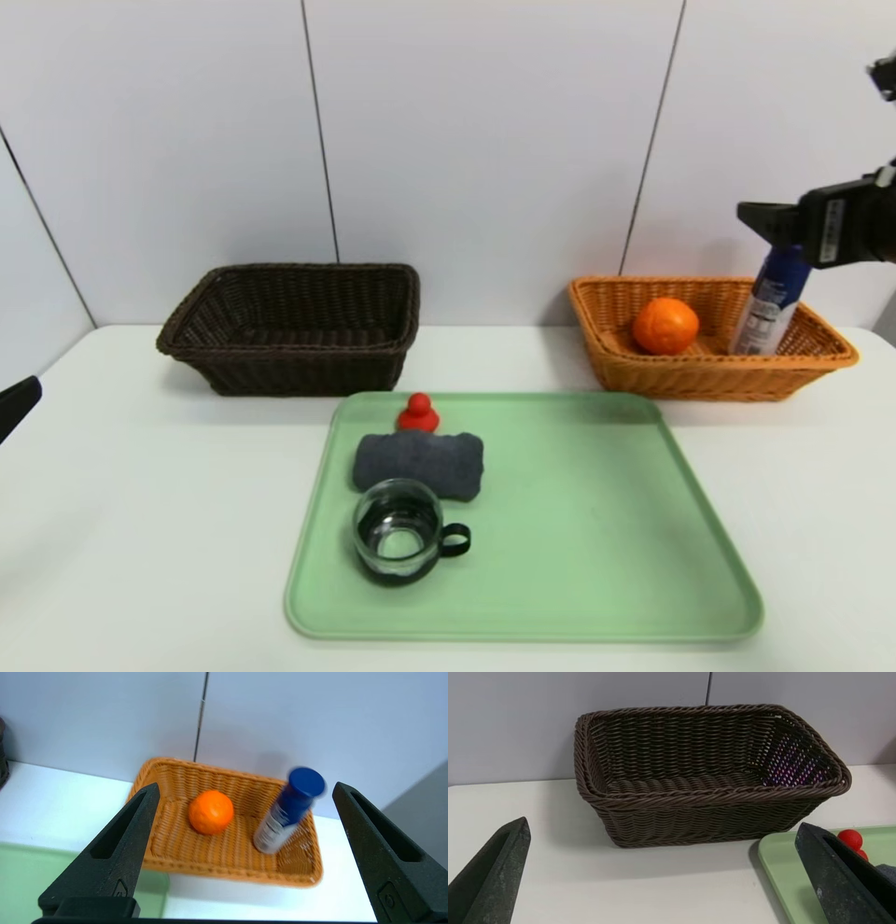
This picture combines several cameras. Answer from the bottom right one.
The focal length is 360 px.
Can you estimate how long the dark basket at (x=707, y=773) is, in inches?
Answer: 11.6
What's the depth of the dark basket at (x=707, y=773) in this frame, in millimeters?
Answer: 541
